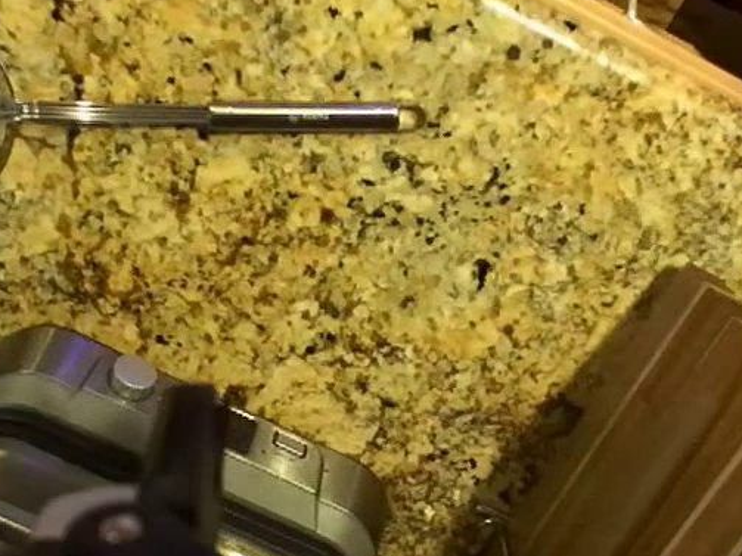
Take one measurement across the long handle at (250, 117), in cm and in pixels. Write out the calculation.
True span ≈ 26.1 cm
Edges: (15, 117), (422, 117)
Span in the image = 422 - 15 = 407 px
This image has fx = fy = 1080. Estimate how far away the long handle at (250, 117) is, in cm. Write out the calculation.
Distance from the camera = focal length × true span / span in the image = 1080 × 26.1 / 407 = 69.3 cm
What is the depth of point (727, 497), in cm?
52.7
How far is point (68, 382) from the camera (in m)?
0.70
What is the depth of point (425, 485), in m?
0.79
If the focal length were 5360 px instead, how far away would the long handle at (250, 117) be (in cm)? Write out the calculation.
Distance from the camera = focal length × true span / span in the image = 5360 × 26.1 / 407 = 343.7 cm
